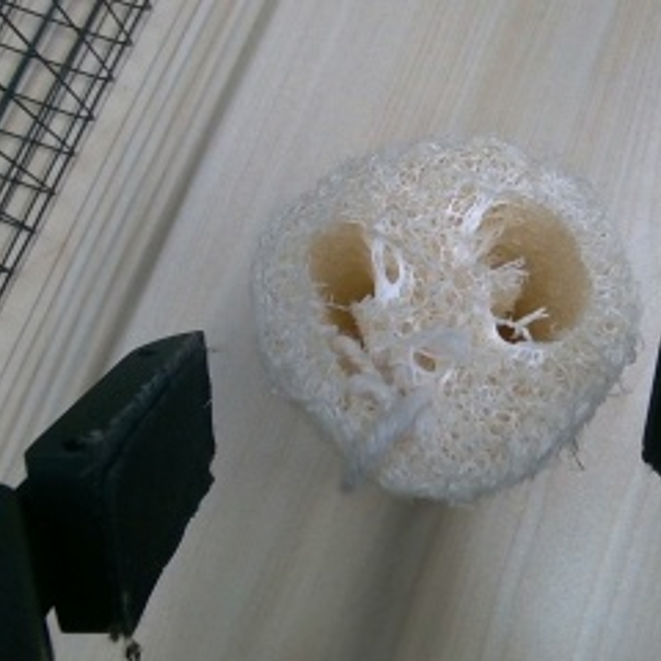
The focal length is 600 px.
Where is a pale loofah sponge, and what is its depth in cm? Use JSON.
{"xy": [447, 307], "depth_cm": 9.3}
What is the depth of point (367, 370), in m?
0.089
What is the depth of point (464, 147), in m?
0.104
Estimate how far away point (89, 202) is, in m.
0.180
